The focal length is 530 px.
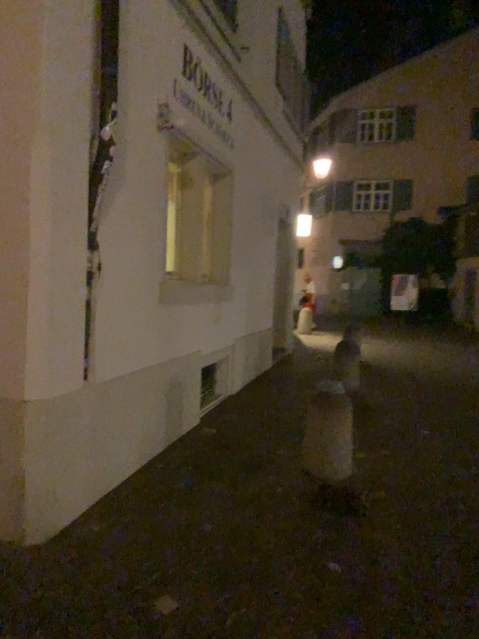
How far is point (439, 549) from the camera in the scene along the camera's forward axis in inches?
123

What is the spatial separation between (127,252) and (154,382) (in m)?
1.11

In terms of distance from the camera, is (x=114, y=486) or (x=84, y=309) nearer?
(x=84, y=309)

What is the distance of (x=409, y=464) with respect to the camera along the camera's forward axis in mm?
4457

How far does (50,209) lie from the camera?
2.76 meters

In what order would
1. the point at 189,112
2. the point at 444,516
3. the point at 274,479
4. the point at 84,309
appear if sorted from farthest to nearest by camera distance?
the point at 189,112 → the point at 274,479 → the point at 444,516 → the point at 84,309

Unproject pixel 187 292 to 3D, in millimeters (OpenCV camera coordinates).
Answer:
(-461, -183, 4758)

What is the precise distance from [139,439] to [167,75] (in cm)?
278

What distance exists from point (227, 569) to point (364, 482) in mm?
1636

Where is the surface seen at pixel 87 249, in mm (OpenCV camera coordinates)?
(-887, -369, 3117)

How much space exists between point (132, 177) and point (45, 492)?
6.77 ft

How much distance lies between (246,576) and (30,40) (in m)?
2.92

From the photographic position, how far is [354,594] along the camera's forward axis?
261cm

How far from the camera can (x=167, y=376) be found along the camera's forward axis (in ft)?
14.4

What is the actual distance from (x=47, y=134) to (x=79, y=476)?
6.32ft

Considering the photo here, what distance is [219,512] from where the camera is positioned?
3328 millimetres

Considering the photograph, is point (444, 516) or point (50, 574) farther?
point (444, 516)

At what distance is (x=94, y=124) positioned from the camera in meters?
3.08

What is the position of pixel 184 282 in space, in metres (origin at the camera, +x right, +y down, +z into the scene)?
(-0.49, -0.28, 4.88)

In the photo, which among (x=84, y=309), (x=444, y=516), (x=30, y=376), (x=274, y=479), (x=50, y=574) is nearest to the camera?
(x=50, y=574)

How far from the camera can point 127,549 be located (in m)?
2.82

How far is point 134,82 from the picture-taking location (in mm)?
3566

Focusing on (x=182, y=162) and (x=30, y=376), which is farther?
(x=182, y=162)
